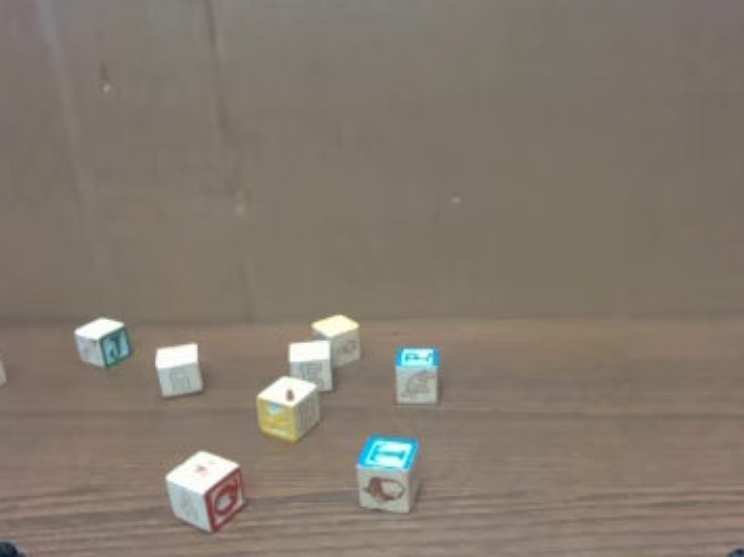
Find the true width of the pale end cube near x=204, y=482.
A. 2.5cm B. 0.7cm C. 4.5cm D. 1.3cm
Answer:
C
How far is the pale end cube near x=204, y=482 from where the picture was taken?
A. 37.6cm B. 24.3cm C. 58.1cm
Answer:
A
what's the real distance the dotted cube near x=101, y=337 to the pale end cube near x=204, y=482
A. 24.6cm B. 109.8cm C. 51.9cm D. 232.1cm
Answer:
A
